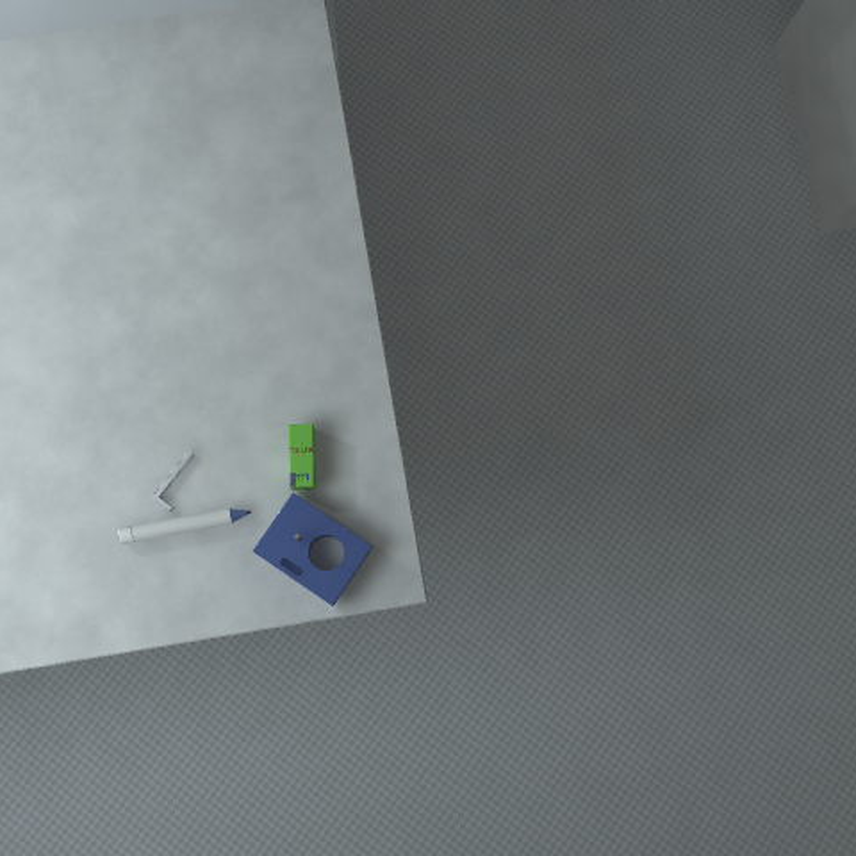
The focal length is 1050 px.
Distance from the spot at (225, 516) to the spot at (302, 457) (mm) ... 106mm
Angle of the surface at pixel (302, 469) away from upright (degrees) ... 90 deg
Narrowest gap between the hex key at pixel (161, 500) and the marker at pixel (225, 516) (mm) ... 8mm
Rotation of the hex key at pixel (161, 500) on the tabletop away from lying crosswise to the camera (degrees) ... 53 deg
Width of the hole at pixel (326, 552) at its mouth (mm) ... 38mm
